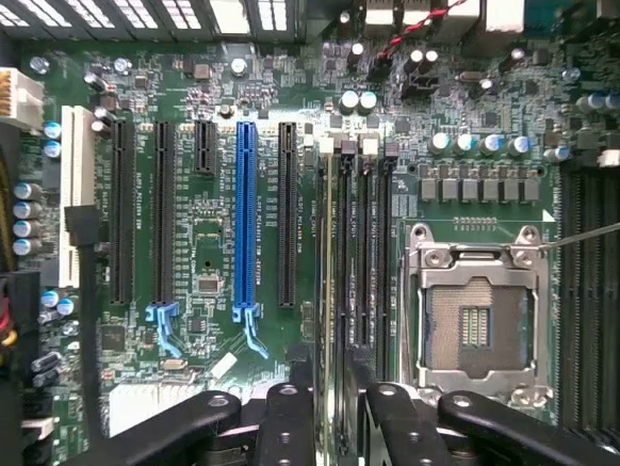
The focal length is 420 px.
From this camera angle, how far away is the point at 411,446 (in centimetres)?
8.2

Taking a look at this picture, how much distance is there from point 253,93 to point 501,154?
0.426 feet

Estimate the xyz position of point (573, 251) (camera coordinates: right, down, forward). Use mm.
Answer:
(134, 9, 213)

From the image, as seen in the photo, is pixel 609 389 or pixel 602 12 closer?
pixel 602 12

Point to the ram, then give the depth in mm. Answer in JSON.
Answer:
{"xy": [328, 267], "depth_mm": 209}

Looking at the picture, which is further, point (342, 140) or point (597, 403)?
point (597, 403)

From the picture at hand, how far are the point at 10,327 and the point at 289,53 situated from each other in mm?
177

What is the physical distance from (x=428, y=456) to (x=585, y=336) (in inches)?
7.04

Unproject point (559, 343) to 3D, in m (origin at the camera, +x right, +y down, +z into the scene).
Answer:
(0.128, 0.057, 0.214)

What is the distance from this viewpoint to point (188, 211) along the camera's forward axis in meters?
0.209

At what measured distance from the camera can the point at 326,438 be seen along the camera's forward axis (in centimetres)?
20.4

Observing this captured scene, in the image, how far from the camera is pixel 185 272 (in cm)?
20.9

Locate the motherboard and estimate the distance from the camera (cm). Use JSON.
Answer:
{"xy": [206, 225], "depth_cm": 21.0}

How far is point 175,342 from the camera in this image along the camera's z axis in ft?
0.685

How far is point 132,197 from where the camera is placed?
0.680 feet

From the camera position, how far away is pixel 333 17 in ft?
0.680

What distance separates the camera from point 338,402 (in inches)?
8.15

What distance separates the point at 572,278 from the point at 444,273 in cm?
6.7
